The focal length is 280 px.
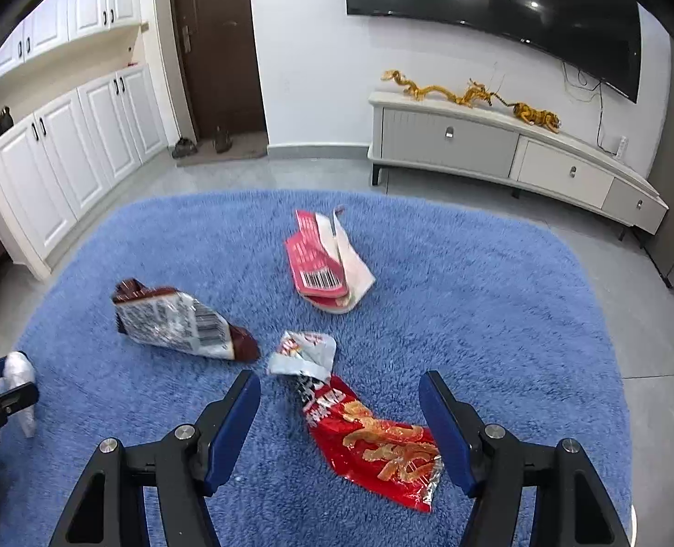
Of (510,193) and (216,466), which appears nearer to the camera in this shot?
(216,466)

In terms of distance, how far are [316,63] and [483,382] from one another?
4.950 feet

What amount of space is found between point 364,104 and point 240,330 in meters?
1.423

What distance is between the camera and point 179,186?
1505 millimetres

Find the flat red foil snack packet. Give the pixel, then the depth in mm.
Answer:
(372, 443), 96 mm

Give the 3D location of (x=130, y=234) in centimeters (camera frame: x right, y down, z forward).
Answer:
(-22.3, -4.9, 24.7)

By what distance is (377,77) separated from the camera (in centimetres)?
112.9

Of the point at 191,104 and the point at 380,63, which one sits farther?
the point at 191,104

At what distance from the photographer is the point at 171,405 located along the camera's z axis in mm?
122

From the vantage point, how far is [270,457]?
0.344 ft

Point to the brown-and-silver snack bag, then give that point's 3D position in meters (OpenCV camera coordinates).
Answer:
(183, 323), at (-0.083, 0.025, 0.135)

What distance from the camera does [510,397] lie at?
11.6 cm

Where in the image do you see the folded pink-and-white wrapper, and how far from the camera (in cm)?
[326,263], 16.3 cm

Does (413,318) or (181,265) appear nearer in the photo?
(413,318)

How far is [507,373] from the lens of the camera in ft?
0.411

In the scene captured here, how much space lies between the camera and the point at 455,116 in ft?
3.135

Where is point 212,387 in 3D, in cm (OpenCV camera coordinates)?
(-6.6, 5.8, 13.0)

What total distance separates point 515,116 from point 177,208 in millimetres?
1431

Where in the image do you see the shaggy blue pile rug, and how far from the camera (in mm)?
(483, 305), 158 mm

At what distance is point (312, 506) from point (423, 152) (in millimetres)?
1246

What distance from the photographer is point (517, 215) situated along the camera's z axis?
3.655ft
